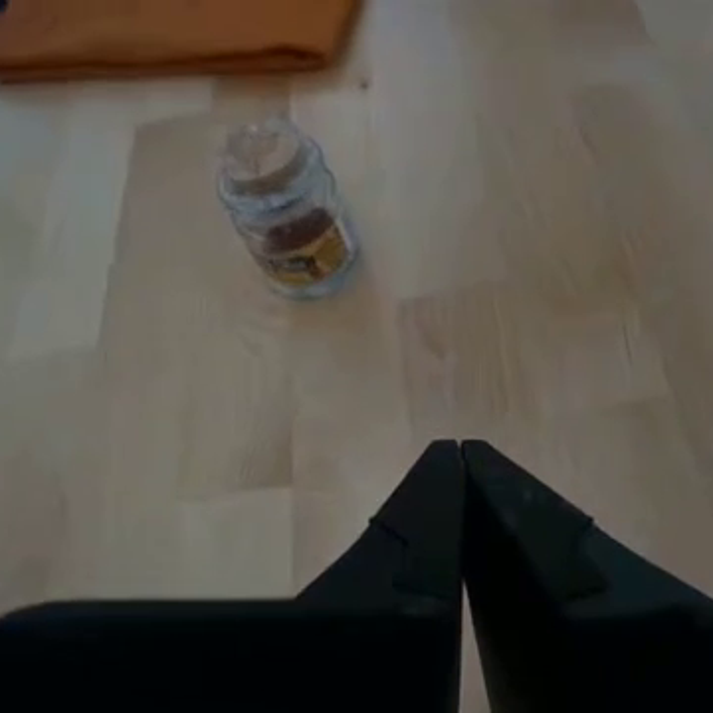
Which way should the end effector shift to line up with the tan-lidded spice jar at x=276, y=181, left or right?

left

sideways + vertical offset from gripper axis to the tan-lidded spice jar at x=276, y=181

left 0.052 m, up 0.036 m

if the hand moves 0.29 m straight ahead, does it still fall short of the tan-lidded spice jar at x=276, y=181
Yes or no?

no

